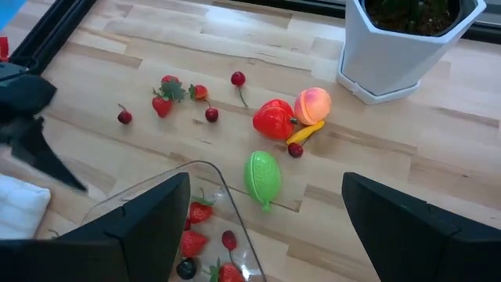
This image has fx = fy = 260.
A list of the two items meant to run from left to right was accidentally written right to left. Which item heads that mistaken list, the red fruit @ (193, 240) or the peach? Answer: the peach
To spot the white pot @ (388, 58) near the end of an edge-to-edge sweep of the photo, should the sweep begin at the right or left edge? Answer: left
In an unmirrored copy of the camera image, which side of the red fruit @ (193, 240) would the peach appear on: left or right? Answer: right
